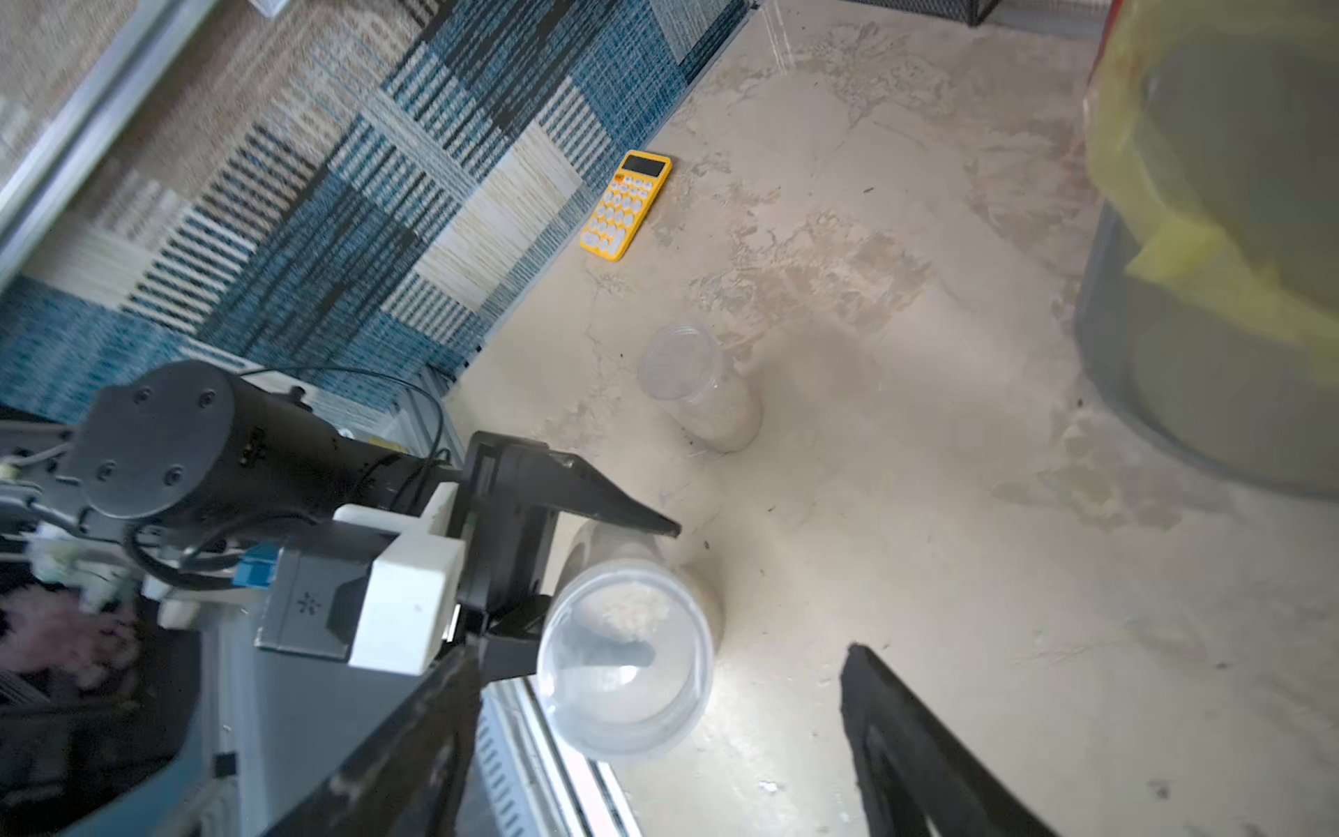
In camera coordinates, the yellow calculator has a depth of 61.1 cm.
Side to side, the width of the small jar at pixel <690, 379> is about 5.8 cm.
The real-world width of the translucent lid at pixel <625, 646> is close to 5.3 cm.
